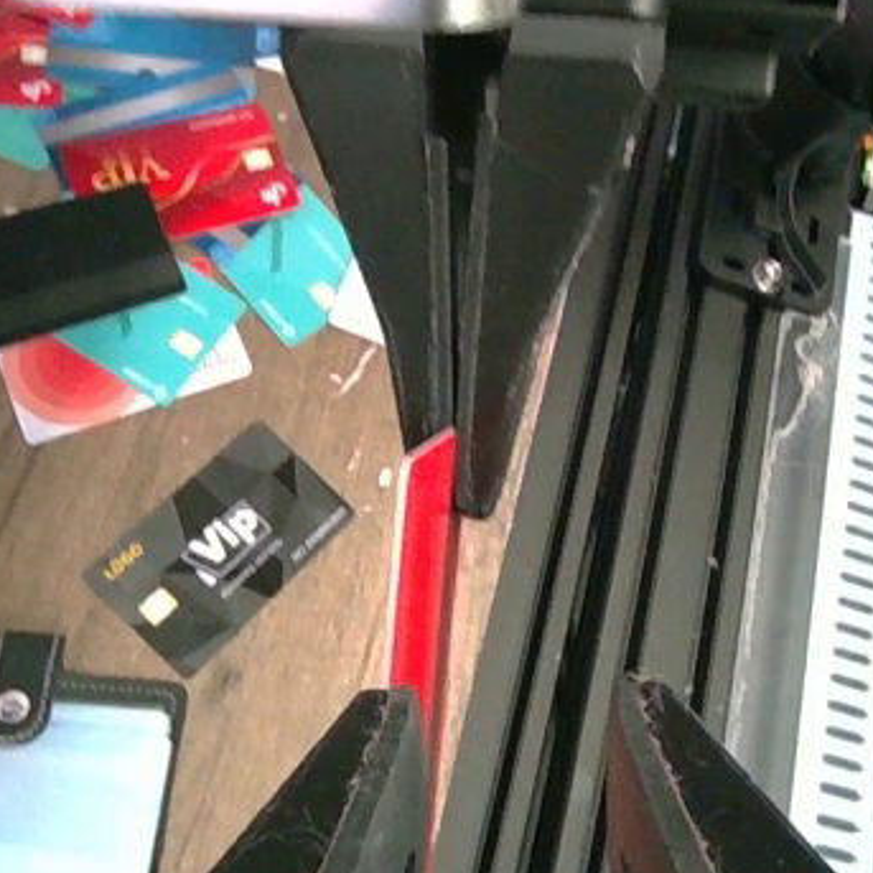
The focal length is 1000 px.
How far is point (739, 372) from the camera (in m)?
0.46
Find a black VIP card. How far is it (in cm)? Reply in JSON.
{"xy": [227, 540], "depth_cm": 36.8}
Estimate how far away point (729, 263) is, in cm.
46.9
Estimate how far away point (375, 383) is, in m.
0.41
